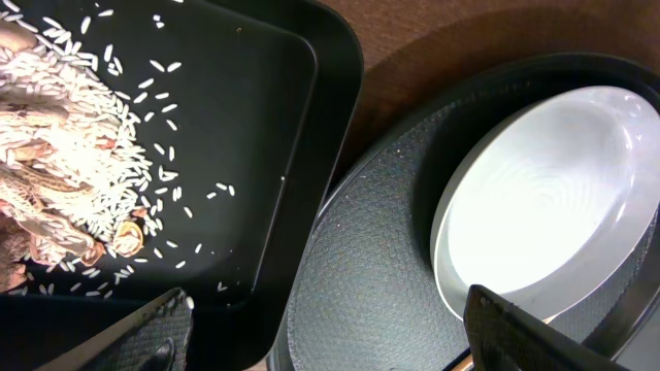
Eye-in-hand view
Quick one: how much further out is pixel (x=560, y=180) than pixel (x=497, y=314)? No need to be exact. Write numbers in words.
=> one hundred sixty-six millimetres
Quick one: depth of pixel (x=567, y=201)? No need to be exact. Write numbers in words.
=> two hundred fifty-five millimetres
what is distance of pixel (x=155, y=324) to the camera
No need to be exact. Write numbers in words.
=> seventy-six millimetres
camera to pixel (x=507, y=103) distance pls
No need to be exact. Write numbers in words.
=> two hundred seven millimetres
Where along the depth axis is pixel (x=455, y=266), counting from the camera? No need to be exact. Write numbers in words.
=> two hundred forty-nine millimetres
what's the real distance pixel (x=455, y=266) to pixel (x=560, y=180)
No need to be exact. Write numbers in words.
=> ninety-nine millimetres
Check whether the distance from the camera to pixel (x=419, y=303) exceeds 400 millimetres.
=> no
how far away is pixel (x=497, y=314) from pixel (x=155, y=324)
No need to be exact. Write numbers in words.
=> seventy-nine millimetres
